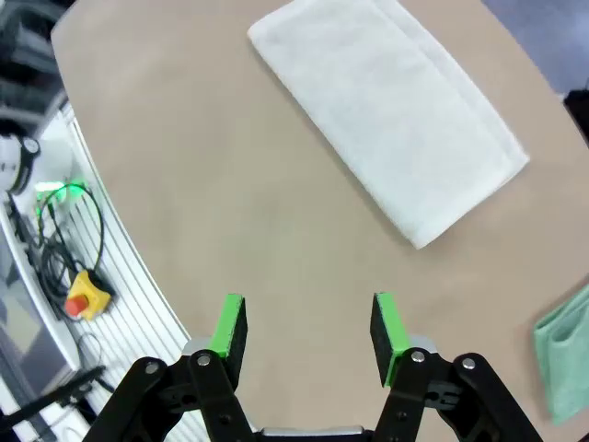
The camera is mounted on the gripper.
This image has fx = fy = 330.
which is nearer, the spot at pixel (259, 309) or the red button @ (82, 300) -> spot at pixel (259, 309)
What is the depth value of the spot at pixel (283, 182) in centimeters? -> 39.0
If I'm looking through this camera, how far away is the spot at pixel (213, 424) in centimeters? -> 7.2
